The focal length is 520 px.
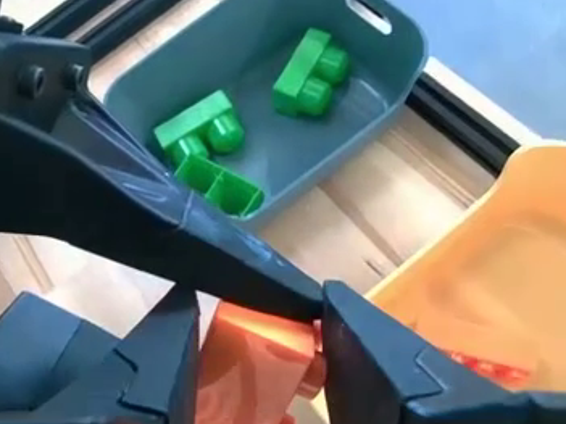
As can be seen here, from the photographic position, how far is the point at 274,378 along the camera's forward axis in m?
0.099

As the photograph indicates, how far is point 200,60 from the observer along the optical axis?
405 millimetres

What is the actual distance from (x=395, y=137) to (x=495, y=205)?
0.300ft

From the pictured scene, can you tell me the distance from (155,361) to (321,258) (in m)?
0.308

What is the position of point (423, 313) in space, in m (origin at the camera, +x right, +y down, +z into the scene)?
(0.087, 0.065, 0.348)

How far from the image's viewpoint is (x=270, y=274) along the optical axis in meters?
0.103

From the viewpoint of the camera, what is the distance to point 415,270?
327 mm

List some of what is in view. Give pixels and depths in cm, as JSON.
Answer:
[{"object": "teal bin", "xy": [242, 47], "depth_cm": 42.0}, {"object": "orange bin", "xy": [549, 297], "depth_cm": 34.7}, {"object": "red-orange block", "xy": [247, 381], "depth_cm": 9.9}]

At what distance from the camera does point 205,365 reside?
9.8cm

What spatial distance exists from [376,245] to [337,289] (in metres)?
0.279

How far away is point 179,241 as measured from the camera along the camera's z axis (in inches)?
4.02

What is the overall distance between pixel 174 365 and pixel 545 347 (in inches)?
12.63

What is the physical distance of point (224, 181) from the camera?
370mm

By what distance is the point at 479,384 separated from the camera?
0.069 m

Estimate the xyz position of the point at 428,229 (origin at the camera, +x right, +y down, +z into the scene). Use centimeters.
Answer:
(9.7, 1.2, 37.5)

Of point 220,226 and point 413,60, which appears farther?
point 413,60

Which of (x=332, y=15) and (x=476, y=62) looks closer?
(x=332, y=15)

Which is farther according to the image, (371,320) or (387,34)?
(387,34)
